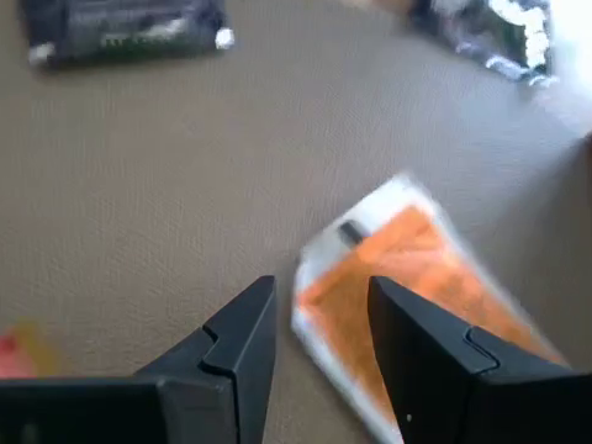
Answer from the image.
> Distance of the orange sachet located at (x=428, y=263) from the lens (m)?
0.136
> I'd like the distance from the camera to the surface at (x=315, y=114). I need it in m.
0.156
> If I'm looking through this camera, how far away is the surface at (x=3, y=53) (m)?
0.131
> The surface at (x=421, y=305) and the surface at (x=370, y=401): which of them is farther from the lens?
surface at (x=370, y=401)
> Depth-wise, the surface at (x=363, y=216) or the surface at (x=163, y=311): which comes first?
surface at (x=163, y=311)
> Quick one: depth of the surface at (x=429, y=220) (m)?
0.144
